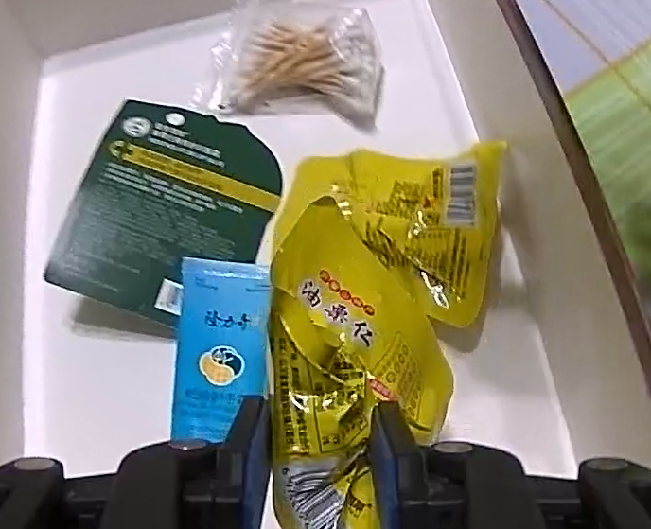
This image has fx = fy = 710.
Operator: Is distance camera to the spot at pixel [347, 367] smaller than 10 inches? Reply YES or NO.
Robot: YES.
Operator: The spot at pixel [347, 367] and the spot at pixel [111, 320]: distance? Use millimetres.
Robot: Roughly 206 millimetres.
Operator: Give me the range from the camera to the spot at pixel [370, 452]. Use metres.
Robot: Roughly 0.144 metres.
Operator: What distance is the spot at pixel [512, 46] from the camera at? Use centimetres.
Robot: Roughly 24.2 centimetres.
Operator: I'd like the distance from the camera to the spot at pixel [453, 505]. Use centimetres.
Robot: Roughly 9.9 centimetres.
